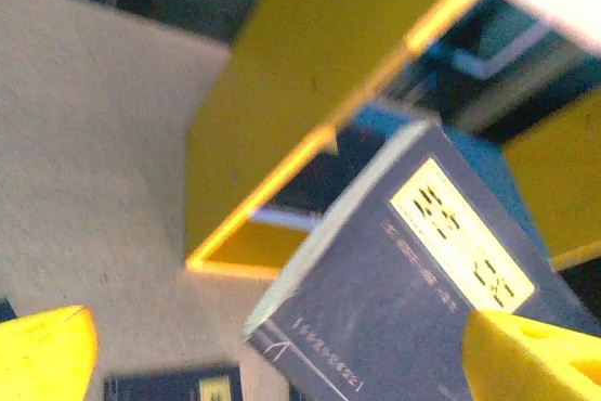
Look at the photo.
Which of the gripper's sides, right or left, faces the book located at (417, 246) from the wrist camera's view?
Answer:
Right.
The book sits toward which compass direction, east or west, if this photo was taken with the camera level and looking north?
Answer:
East.
